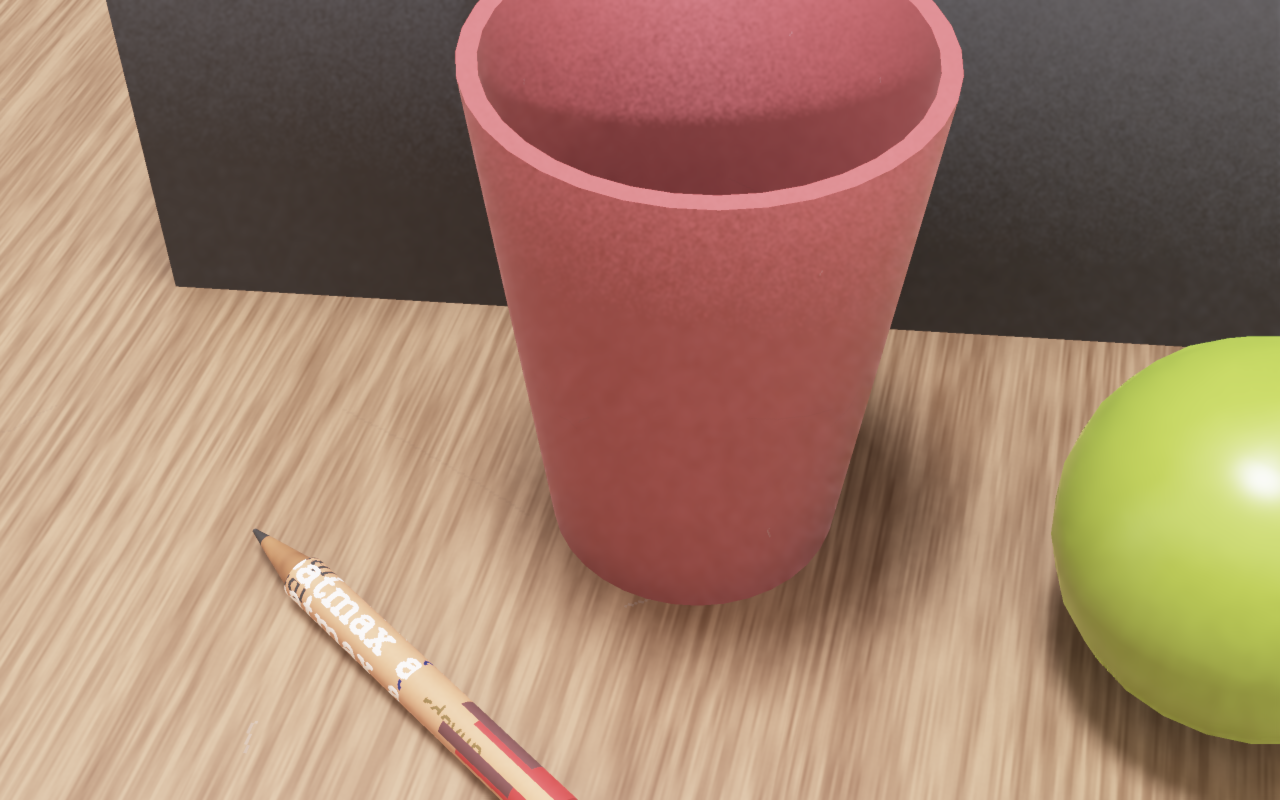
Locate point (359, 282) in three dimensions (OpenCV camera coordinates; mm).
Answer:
(-55, -23, 346)

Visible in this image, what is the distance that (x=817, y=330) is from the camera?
24.5cm

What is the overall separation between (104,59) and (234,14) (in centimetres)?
11.7

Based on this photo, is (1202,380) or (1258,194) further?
(1258,194)

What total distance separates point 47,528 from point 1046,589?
0.17 metres

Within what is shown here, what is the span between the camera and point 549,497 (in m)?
0.31

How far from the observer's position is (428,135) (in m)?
0.32

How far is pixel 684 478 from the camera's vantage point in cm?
26.6

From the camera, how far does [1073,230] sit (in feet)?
1.06

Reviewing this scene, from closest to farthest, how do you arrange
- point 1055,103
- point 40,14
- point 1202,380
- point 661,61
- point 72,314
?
1. point 1202,380
2. point 661,61
3. point 1055,103
4. point 72,314
5. point 40,14

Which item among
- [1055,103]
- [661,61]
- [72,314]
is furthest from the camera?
[72,314]

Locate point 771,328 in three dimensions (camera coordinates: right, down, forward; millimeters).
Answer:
(18, -10, 241)

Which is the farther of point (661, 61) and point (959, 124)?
point (959, 124)

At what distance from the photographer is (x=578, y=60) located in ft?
0.90

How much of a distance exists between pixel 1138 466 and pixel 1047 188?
0.08 meters

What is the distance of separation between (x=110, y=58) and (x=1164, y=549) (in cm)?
27.4

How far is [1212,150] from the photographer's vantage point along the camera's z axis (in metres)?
0.31

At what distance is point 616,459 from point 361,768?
6.2 cm

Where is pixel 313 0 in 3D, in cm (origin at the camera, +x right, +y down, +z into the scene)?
(-5.6, -6.8, 30.1)

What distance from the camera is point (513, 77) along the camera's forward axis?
0.865 ft

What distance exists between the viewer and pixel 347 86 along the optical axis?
0.31 m

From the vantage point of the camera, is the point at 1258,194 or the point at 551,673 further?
the point at 1258,194

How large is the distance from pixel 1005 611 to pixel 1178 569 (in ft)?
0.17
